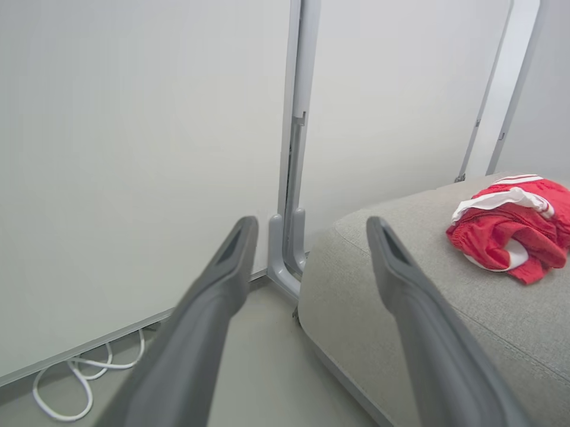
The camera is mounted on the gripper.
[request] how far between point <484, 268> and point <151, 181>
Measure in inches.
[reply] About 22.1 in, straight-line.
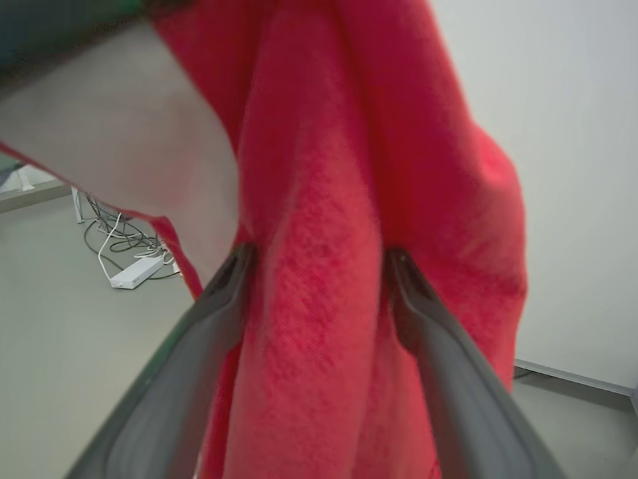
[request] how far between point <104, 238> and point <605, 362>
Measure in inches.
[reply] About 74.3 in, straight-line.
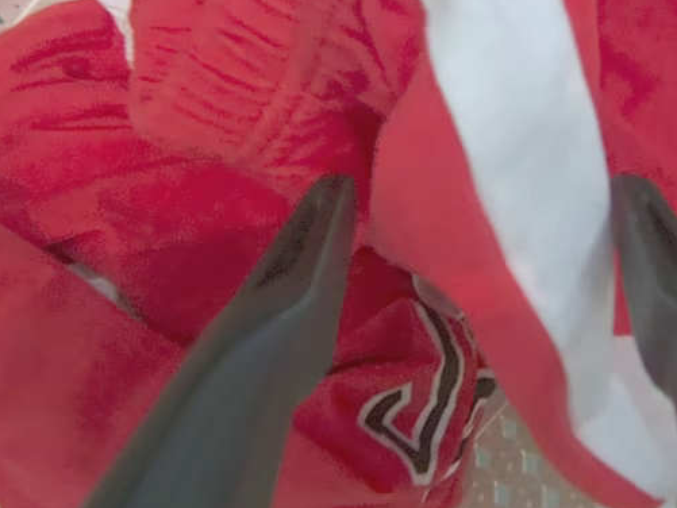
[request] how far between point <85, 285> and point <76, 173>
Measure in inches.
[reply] About 1.1 in, straight-line.
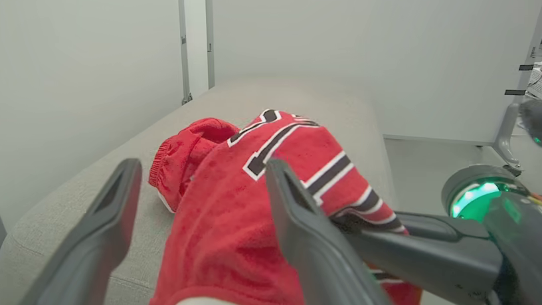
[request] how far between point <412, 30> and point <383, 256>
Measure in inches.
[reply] About 49.1 in, straight-line.
